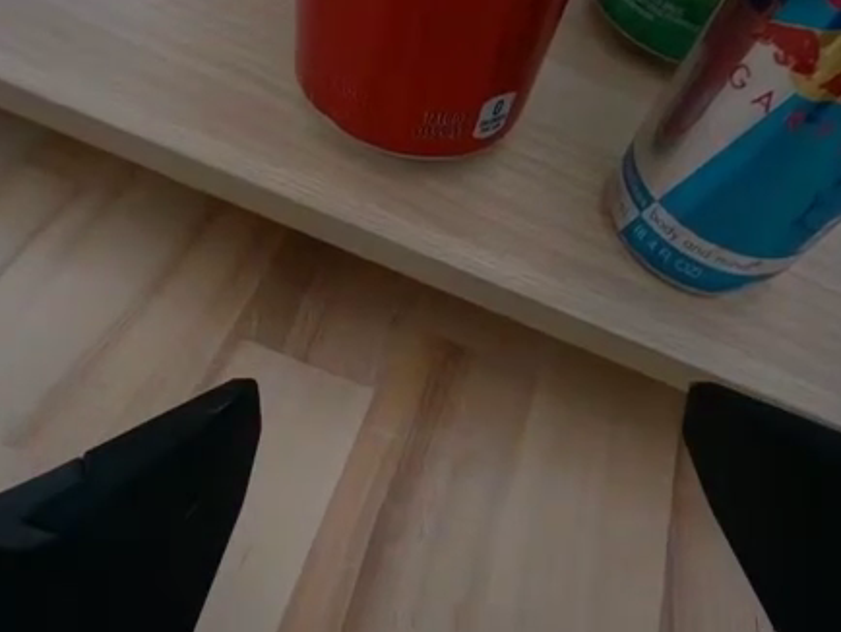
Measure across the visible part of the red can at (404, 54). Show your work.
Actual size ≈ 6.2 cm
Edges: (297, 54), (543, 54)
Apparent size = 543 - 297 = 246 px
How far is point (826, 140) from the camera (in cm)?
12.1
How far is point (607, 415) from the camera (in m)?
0.195
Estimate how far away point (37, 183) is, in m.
0.200
